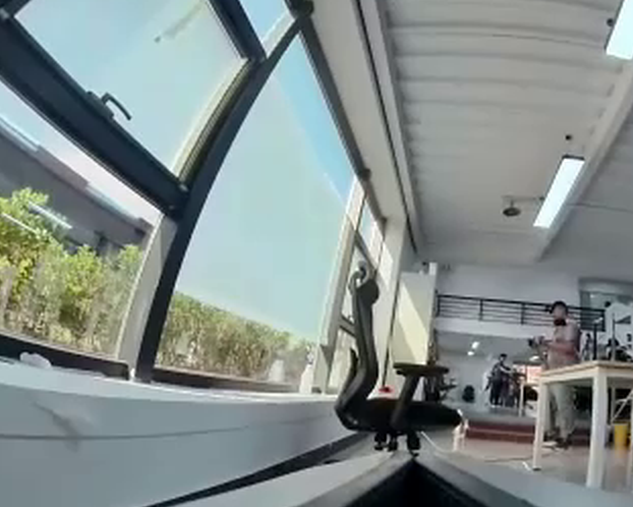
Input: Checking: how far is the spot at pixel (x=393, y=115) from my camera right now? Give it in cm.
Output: 249.3 cm
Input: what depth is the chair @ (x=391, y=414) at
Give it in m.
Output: 1.097 m
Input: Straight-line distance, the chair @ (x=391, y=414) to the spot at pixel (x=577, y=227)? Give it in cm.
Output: 374.2 cm
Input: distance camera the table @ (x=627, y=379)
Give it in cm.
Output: 95.9 cm
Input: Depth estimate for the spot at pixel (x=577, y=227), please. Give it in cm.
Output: 306.7 cm
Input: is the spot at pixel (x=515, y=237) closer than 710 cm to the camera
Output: yes
